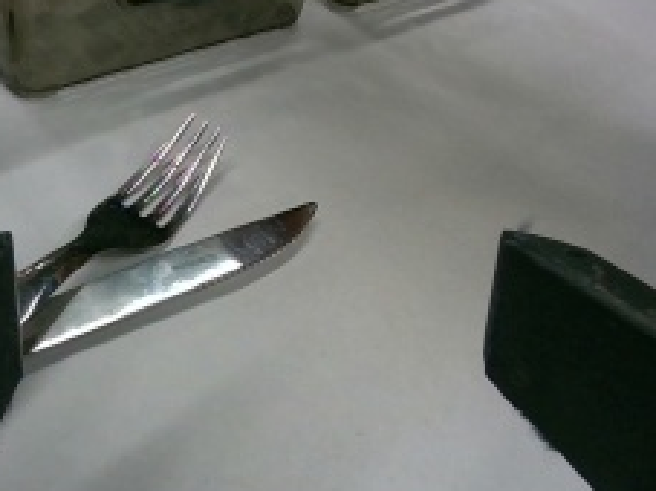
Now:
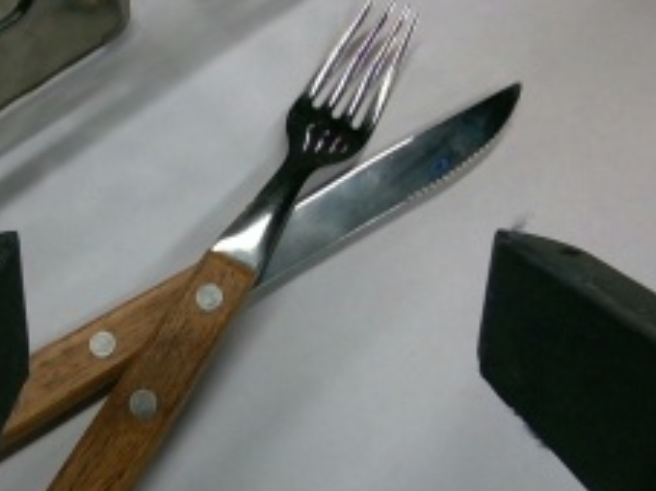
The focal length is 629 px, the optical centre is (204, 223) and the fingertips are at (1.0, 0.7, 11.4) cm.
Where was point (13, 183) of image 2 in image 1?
out of view
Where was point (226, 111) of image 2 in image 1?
[38, 201]
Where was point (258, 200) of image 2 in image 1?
[35, 278]
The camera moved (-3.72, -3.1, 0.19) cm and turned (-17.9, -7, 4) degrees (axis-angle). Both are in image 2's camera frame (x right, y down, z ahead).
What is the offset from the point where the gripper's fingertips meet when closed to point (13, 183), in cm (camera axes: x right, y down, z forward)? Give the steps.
In image 1: out of view, so can't triangulate
Depth ≈ 17.1 cm
Right of the camera = (x - centre x) * depth / focal length = (13 - 204) * 17.1 / 629 = -5.2 cm
Down from the camera = (y - centre y) * depth / focal length = (183 - 223) * 17.1 / 629 = -1.1 cm
Offset = (right, down, depth) - fingertips = (-5.2, -1.1, 17.1) - (1.0, 0.7, 11.4) = (-6.2, -1.8, 5.7) cm
Between the fingers? no
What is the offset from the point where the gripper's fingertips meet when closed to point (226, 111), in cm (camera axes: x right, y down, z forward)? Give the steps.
In image 1: (38, 201)
Lens distortion: small
Corrected for the turn = (38, 201) rotated by (17.9, 7, -4) degrees = (103, 8)
Parallax in x = 103 - 226 = -123 px
Pixels from centre = 103 - 204 = -101 px
Depth = (focal length * move right - pixels from centre * move ahead) / parallax = (629 * (-3.72) - (-101) * 0.19) / (-123) = (-2339.88 - (-19.19)) / (-123) = -2320.69 / (-123) = 18.9 cm
Right of the camera = (x - centre x) * depth / focal length = (226 - 204) * 18.9 / 629 = 0.7 cm
Down from the camera = (y - centre y) * depth / focal length = (111 - 223) * 18.9 / 629 = -3.4 cm
Offset = (right, down, depth) - fingertips = (0.7, -3.4, 18.9) - (1.0, 0.7, 11.4) = (-0.3, -4.1, 7.5) cm
Between the fingers? no
